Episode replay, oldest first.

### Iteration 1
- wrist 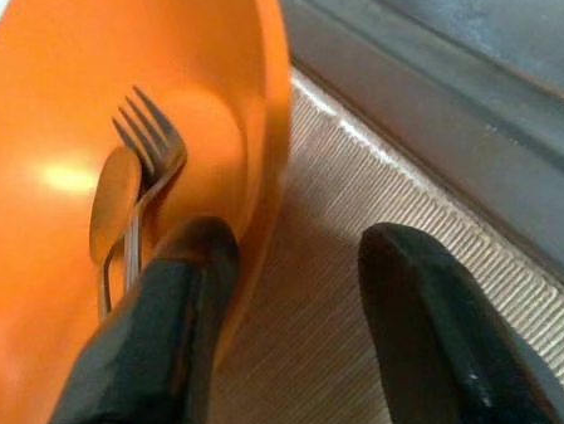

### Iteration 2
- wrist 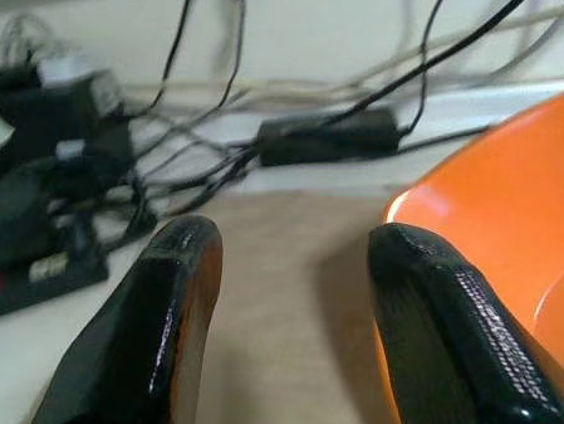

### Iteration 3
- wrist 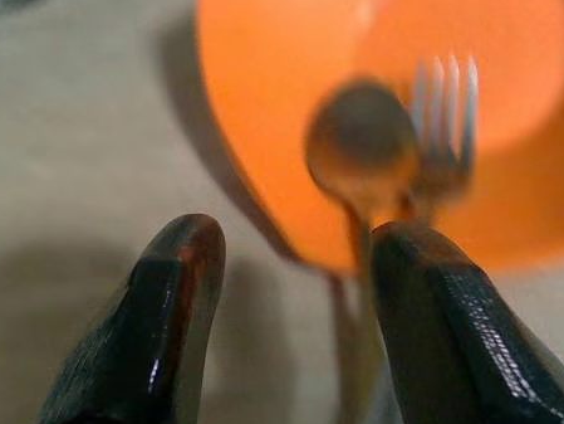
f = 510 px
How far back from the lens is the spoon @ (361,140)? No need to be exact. 19 cm
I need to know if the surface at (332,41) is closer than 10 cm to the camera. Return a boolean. false
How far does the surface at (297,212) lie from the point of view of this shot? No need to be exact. 17 cm
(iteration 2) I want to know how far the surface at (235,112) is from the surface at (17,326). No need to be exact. 30 cm
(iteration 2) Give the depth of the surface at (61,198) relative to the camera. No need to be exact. 44 cm
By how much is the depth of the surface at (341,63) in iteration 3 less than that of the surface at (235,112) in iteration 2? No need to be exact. 32 cm
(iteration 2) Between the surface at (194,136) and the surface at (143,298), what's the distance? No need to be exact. 48 cm
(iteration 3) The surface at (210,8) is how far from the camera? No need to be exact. 20 cm
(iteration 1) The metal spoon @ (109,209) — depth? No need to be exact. 18 cm
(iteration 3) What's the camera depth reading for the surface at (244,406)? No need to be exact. 15 cm
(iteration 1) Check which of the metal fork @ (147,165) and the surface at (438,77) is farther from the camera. the metal fork @ (147,165)
